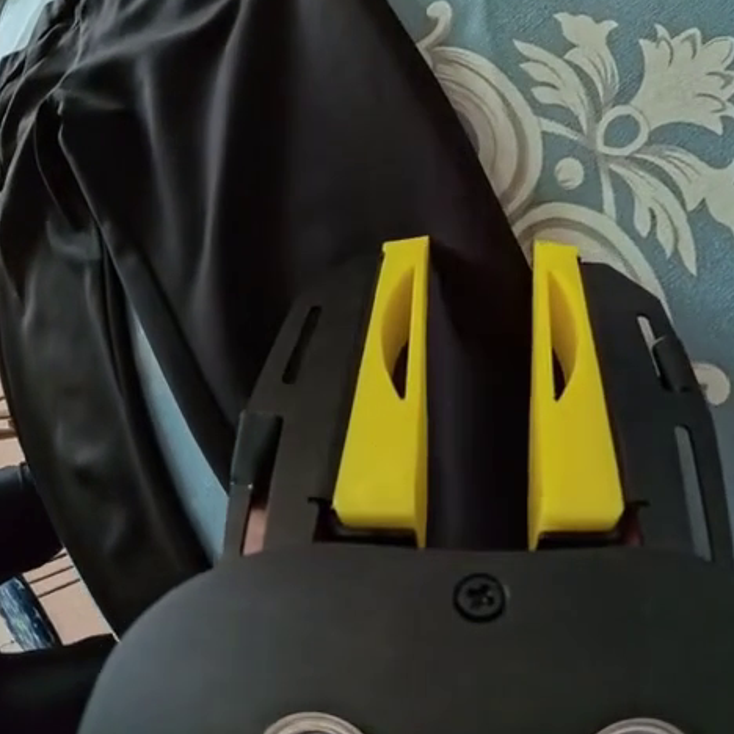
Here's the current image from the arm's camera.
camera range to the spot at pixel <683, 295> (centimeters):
14.5
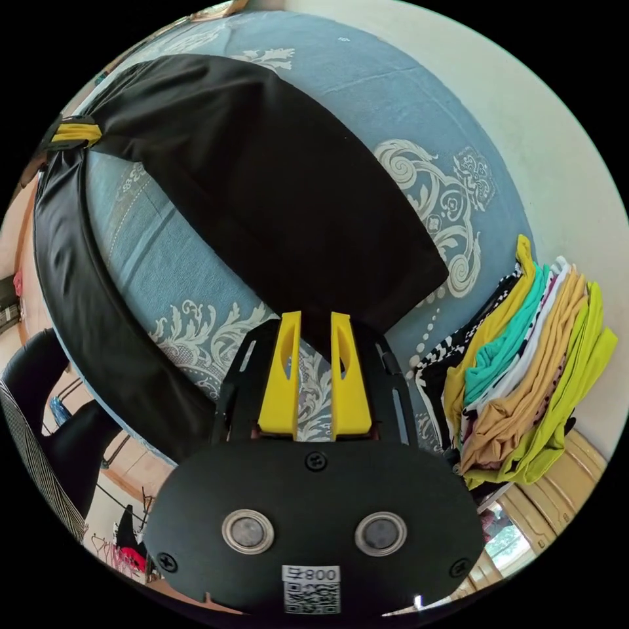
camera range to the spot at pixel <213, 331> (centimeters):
18.7
